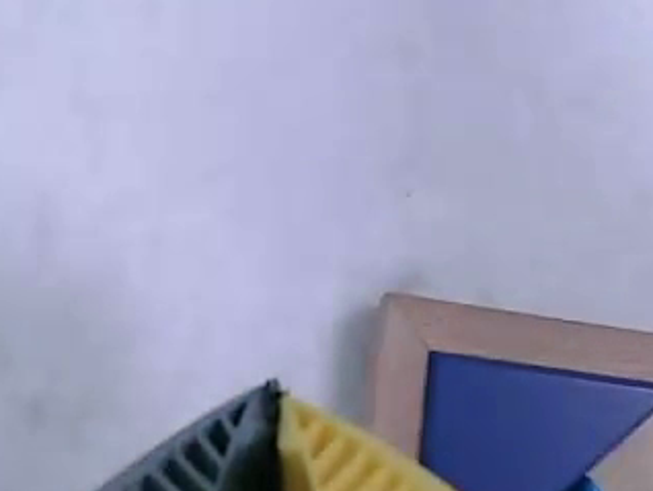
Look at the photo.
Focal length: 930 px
From where this photo was taken, how far away is pixel x=387, y=157? Approximately 18.5 cm
Calculate the distance from pixel x=485, y=58 to pixel x=417, y=40. Approximately 1.5 cm
Pixel x=5, y=91 to pixel x=438, y=111, how far? Approximately 8.5 cm
Would pixel x=438, y=111 be more than 30 cm from the camera in this shot? Answer yes or no. No
